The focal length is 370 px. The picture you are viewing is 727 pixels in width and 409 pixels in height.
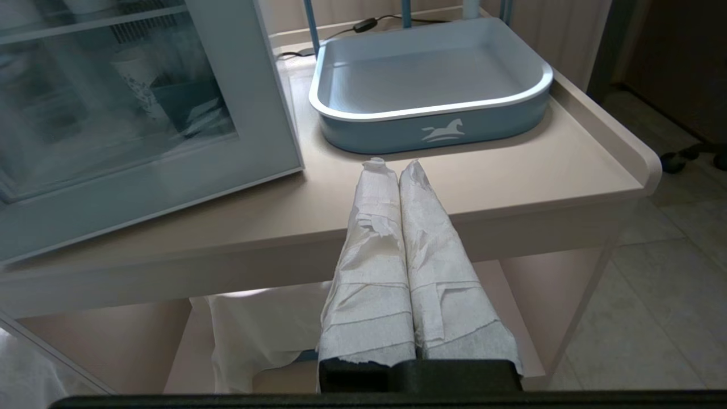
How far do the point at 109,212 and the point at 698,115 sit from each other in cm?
241.5

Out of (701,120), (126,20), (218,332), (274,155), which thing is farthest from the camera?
(701,120)

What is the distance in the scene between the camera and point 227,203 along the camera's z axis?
1.529 ft

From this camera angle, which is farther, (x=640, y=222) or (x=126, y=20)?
(x=640, y=222)

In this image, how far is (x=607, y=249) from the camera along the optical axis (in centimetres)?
48.7

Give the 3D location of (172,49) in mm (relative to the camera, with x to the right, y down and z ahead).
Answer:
(-193, -158, 367)

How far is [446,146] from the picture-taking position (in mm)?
498

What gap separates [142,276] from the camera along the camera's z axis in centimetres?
44.4

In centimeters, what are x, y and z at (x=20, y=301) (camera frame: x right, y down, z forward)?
(-43.5, 12.1, 46.2)

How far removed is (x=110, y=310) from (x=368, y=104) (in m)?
0.604

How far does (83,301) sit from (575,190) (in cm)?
62.1

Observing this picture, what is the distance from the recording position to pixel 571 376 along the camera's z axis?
3.621 feet

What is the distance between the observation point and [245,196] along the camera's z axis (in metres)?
0.472

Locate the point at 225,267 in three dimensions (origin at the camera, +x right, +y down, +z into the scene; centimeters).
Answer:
(-16.7, 7.4, 44.1)

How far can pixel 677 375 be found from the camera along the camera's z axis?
107.5 cm

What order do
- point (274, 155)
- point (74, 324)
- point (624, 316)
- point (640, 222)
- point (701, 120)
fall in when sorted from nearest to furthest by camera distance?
point (274, 155), point (74, 324), point (624, 316), point (640, 222), point (701, 120)

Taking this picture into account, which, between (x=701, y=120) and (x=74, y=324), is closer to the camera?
(x=74, y=324)

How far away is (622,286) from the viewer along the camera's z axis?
128.8 cm

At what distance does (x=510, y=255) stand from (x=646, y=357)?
102.6 cm

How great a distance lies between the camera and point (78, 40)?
14.01 inches

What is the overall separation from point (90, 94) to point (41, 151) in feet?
0.343

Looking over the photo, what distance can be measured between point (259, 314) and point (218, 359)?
0.164m

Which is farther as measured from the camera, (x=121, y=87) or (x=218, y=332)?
(x=218, y=332)
